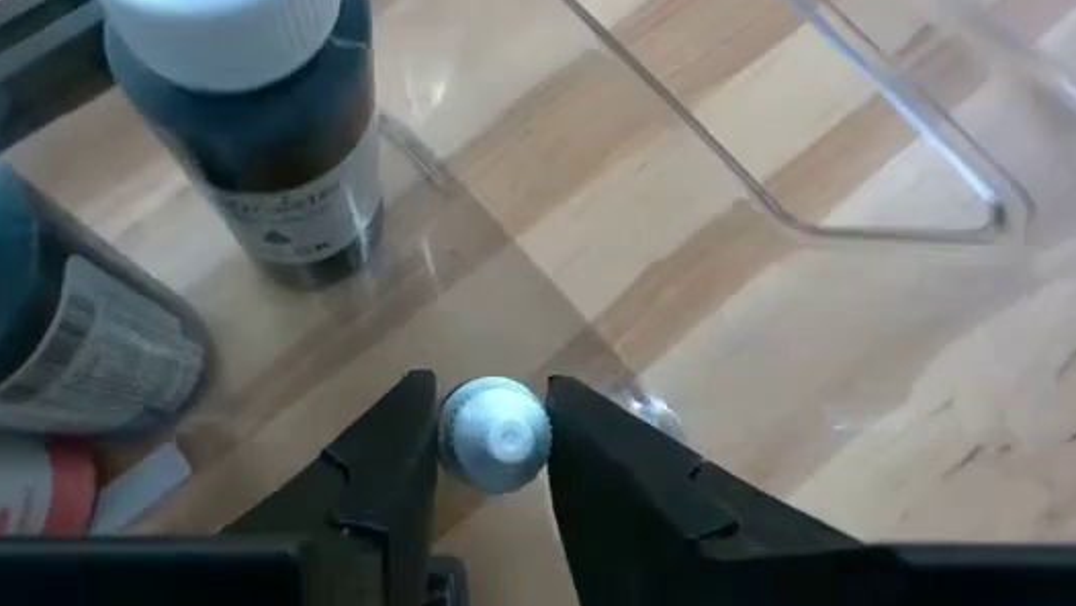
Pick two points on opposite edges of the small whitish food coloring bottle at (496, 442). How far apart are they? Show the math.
Actual size ~ 1.8 cm
Opposite edges: (496, 377), (496, 494)
Size in pixels = 494 - 377 = 117 px
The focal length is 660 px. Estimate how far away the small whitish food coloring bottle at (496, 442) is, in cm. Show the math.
Distance from the camera = focal length * actual size / size in pixels = 660 * 1.8 / 117 = 10.2 cm
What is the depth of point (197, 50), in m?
0.08
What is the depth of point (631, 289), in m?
0.16
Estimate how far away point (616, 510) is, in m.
0.08
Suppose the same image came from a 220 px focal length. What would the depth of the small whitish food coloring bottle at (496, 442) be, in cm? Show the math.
Distance from the camera = focal length * actual size / size in pixels = 220 * 1.8 / 117 = 3.4 cm
